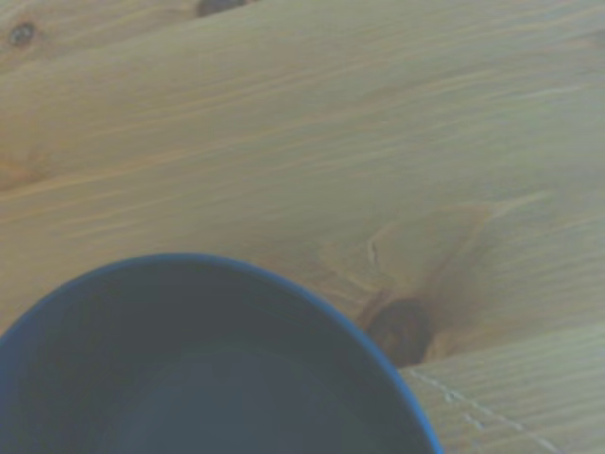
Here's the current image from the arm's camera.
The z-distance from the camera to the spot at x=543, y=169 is 19.0 cm.
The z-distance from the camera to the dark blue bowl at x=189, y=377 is 19.5 cm.
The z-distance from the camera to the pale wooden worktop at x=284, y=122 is 20.6 cm.
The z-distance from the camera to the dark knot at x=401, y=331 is 18.8 cm.
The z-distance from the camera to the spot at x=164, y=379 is 19.6 cm.
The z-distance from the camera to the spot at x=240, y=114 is 20.9 cm.
